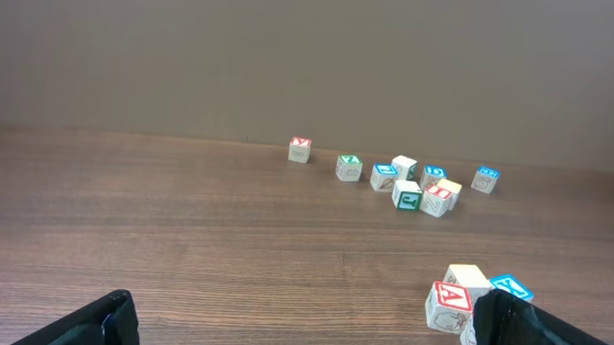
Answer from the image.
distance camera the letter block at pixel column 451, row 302 12 in
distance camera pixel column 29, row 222 15 in
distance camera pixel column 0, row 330 10 in
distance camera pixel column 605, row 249 17 in
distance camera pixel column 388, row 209 19 in
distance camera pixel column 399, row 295 13 in
